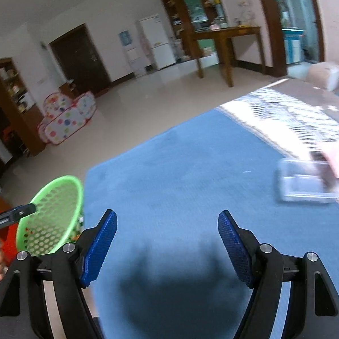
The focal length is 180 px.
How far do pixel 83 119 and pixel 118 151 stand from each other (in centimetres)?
139.2

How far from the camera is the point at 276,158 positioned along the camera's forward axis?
23.0cm

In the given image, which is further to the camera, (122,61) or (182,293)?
(122,61)

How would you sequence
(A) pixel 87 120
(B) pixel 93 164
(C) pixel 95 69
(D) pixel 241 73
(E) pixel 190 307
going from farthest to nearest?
1. (C) pixel 95 69
2. (A) pixel 87 120
3. (D) pixel 241 73
4. (B) pixel 93 164
5. (E) pixel 190 307

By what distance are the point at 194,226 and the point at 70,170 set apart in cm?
192.1

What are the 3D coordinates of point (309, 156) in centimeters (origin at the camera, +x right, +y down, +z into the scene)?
(21.5, -1.8, 20.6)

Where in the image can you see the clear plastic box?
(305, 184)

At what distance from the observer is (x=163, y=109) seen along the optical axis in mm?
2076

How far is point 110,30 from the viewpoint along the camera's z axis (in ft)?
10.328

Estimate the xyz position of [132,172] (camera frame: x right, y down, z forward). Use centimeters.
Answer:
(-6.6, 0.5, 31.0)

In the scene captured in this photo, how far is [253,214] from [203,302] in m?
0.116

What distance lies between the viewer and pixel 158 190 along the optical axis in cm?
26.3

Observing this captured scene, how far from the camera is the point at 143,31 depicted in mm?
3103

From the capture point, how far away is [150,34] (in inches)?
125.58

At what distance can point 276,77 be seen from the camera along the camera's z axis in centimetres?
191.6

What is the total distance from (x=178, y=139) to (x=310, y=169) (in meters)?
0.241

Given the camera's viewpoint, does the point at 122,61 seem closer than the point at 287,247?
No

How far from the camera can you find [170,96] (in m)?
2.300
